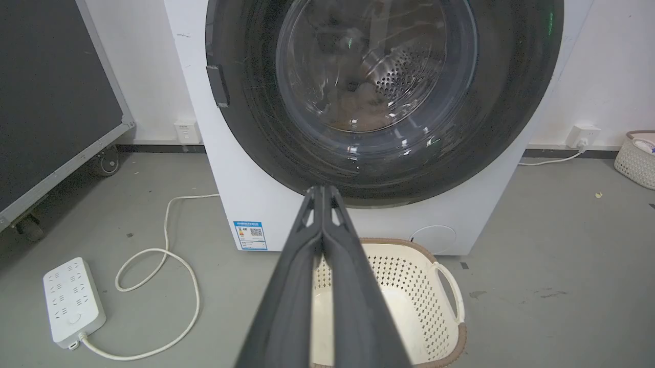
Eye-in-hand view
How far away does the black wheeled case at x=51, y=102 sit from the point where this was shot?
71.3 cm
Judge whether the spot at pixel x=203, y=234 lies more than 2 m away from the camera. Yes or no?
No
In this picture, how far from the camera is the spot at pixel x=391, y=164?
44.7 cm
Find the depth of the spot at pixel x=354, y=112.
46.5 cm
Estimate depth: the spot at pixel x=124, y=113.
101.5 cm
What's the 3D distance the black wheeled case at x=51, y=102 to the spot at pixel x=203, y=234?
62.0 cm
